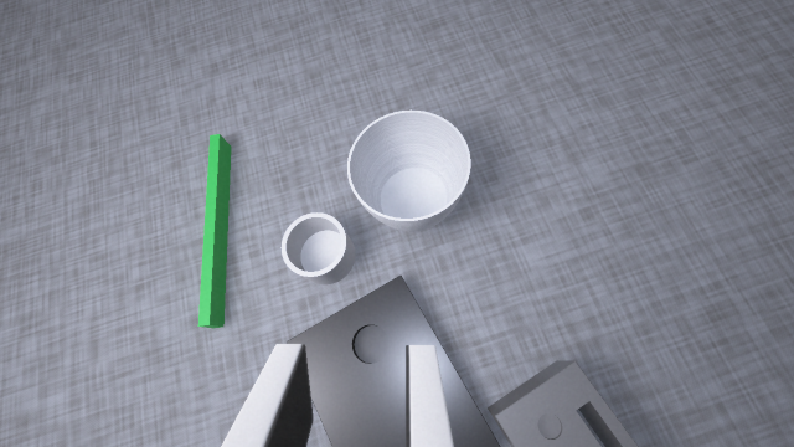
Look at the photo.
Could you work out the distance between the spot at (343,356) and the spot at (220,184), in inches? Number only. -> 8
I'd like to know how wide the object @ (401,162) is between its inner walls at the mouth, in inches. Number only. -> 4
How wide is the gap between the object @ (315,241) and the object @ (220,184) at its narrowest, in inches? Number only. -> 3
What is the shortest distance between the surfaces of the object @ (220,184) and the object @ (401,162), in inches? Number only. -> 5
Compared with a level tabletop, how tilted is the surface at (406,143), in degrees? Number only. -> 77
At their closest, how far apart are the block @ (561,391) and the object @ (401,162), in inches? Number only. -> 5
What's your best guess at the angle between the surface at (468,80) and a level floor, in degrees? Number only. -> 0
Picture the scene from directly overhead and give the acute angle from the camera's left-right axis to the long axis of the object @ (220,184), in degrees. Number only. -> 84
